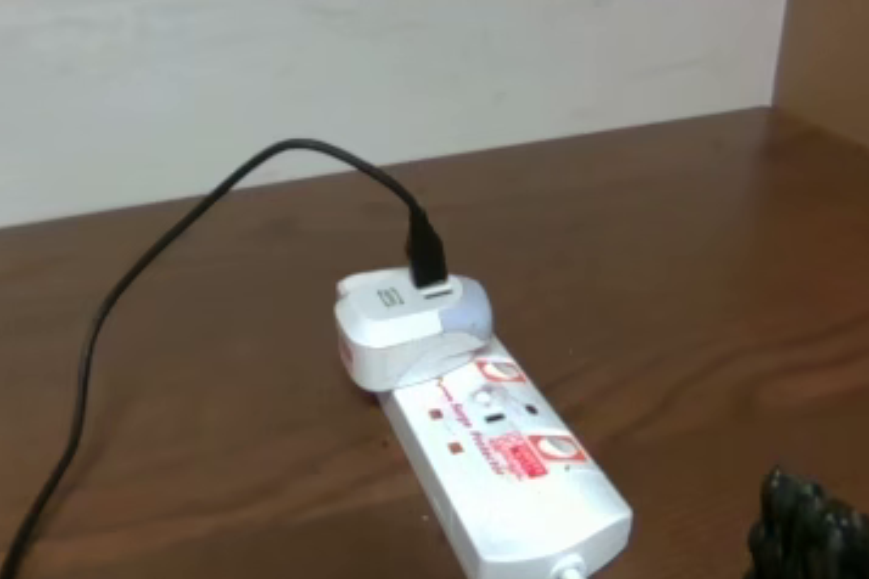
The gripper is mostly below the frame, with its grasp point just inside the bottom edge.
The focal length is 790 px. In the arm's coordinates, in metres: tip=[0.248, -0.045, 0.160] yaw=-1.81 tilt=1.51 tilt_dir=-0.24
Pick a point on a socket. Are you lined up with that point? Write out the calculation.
Socket: at (509, 468)
Where the gripper would land if lowered straight down: below the picture
Error right in the picture ≈ 0.053 m
Error up in the picture ≈ 0.167 m
Picture right, in the arm's axes = (cos(yaw), sin(yaw)) = (cos(-1.81), sin(-1.81)) = (-0.237, -0.972)
Picture up, in the arm's axes = (-sin(yaw), cos(yaw)) = (0.972, -0.237)
Move = error right × picture right + error up × picture up = 0.053 × (-0.237, -0.972) + 0.167 × (0.972, -0.237) = (0.150, -0.091) m
Goal = tip + move = (0.248, -0.045) + (0.150, -0.091) = (0.398, -0.136) m
Distance to move = √(0.150² + (-0.091)²) = 0.175 m
Lined up (within 0.02 m)? 0.175 ≥ 0.02, so no
